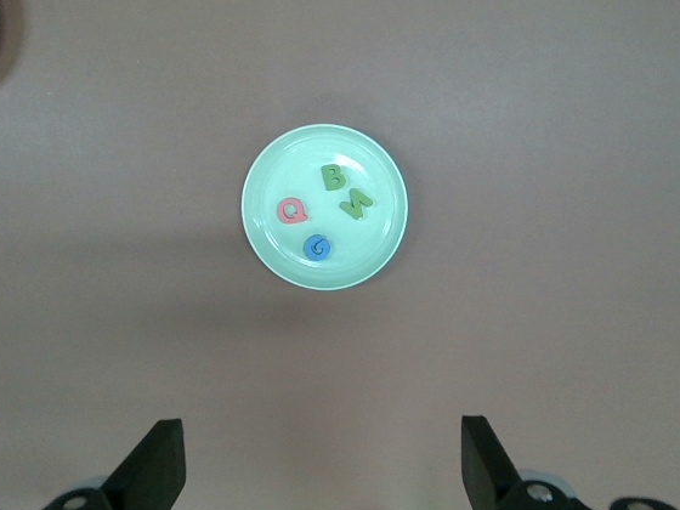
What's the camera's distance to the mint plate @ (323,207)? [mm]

582 mm

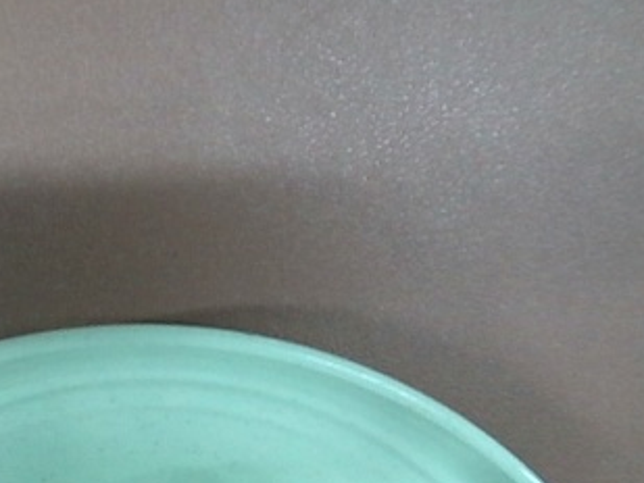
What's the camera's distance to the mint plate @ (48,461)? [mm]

151 mm

